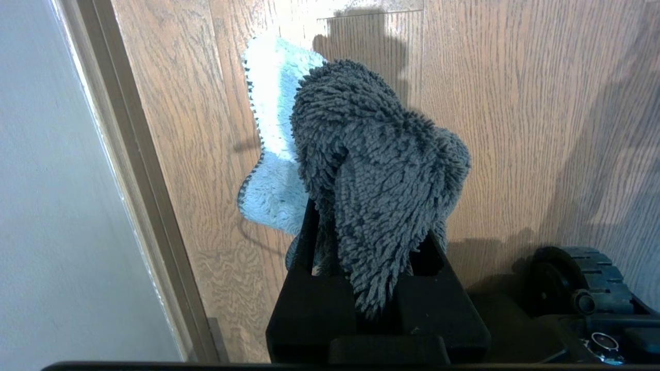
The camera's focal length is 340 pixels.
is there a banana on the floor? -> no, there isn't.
Identify the one closer to the camera: the surface at (202, 85) or the surface at (71, 259). -> the surface at (71, 259)
What is the distance between the camera and the skirting strip near (139, 174), in cm? -> approximately 48 cm
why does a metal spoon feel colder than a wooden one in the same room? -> metal conducts heat away from your hand faster than wood does, so it feels colder even at the same temperature.
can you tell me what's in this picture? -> a black gripper is holding a fluffy dark grey cloth above a wooden floor, with a light blue cloth lying below it and a pale wall or panel on the left.
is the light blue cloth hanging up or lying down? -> it's lying down on the floor.
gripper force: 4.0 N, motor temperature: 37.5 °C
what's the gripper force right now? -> the gripper force is 4.0 N.
